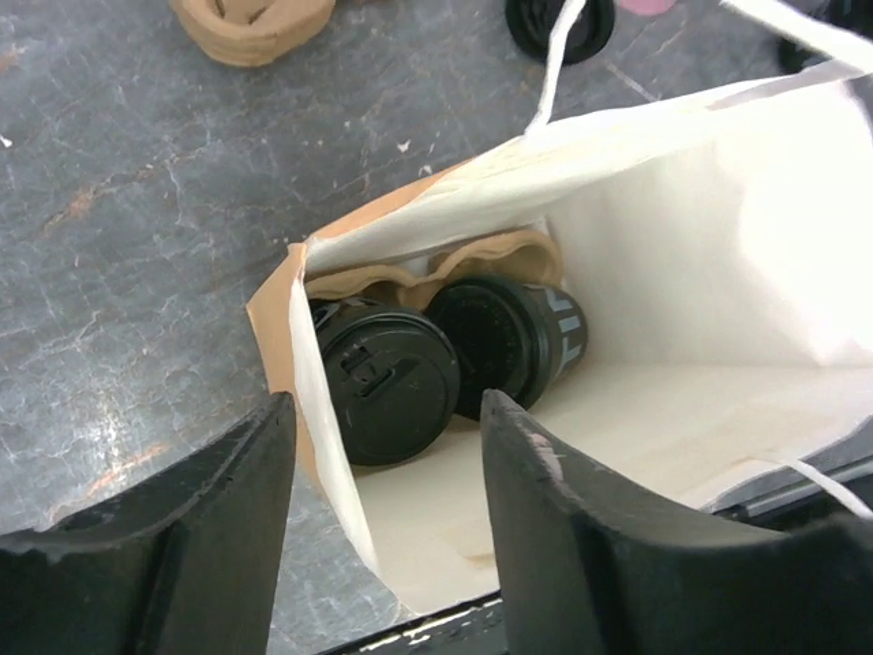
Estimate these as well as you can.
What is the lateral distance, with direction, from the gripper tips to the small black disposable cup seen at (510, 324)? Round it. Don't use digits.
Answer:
seven centimetres to the right
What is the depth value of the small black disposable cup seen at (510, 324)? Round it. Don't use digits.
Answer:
thirty-five centimetres
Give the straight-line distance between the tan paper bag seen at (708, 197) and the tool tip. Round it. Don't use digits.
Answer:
twenty-one centimetres
